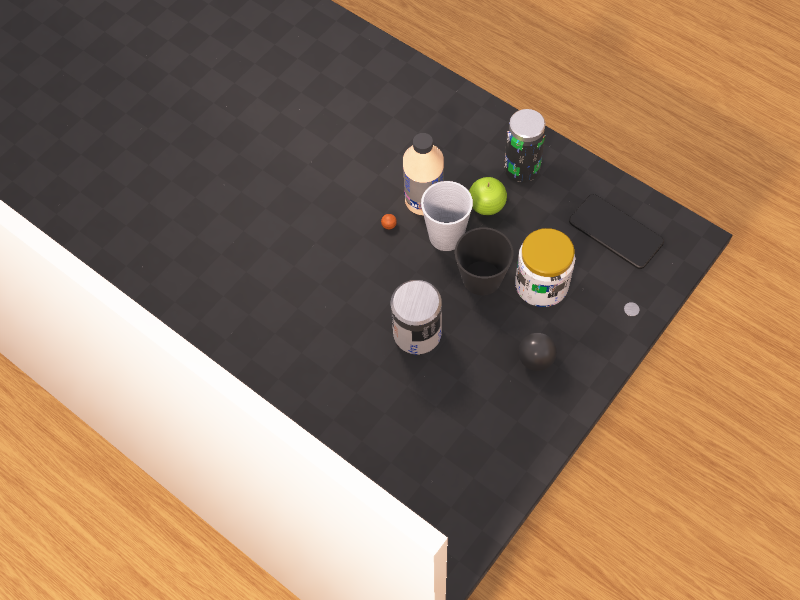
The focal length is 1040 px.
1. Distance of the cup seen at 446,209 relative to the bottle seen at 421,170, in metres?
Approximately 0.10 m
2. Give me the range from the camera to the jar seen at 524,145. Report lengths in metres.
Approximately 1.62 m
3. How far off is the cup seen at 446,209 from whoever took this picture, in metres?
Approximately 1.66 m
4. The spot at pixel 541,246 — depth, in metres?
Approximately 1.54 m
5. quick q: the bottle seen at 421,170 under 1 m from the cam?
No
6. Determine the distance from the jar seen at 524,145 to the spot at pixel 509,482. Report lengths in metres.
Approximately 0.52 m
